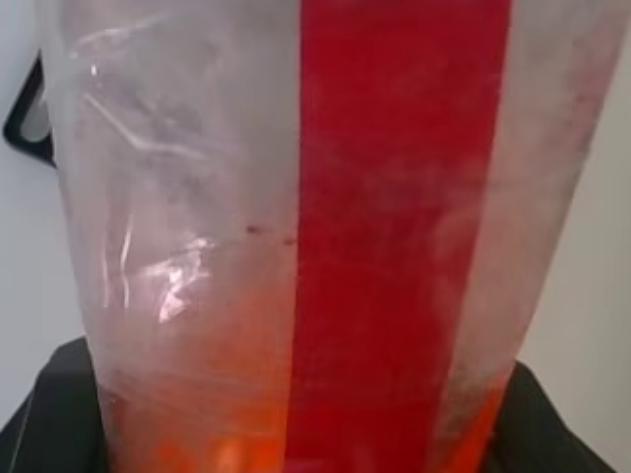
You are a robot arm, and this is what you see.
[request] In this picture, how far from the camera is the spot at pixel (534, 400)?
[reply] 7.2 centimetres
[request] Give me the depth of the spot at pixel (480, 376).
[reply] 6.4 centimetres
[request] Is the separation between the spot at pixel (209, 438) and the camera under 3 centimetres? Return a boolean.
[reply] false
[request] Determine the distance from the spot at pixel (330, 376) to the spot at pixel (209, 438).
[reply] 1.2 centimetres
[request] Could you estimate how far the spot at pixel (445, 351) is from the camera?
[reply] 6.2 centimetres
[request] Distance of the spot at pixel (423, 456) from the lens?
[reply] 6.6 centimetres
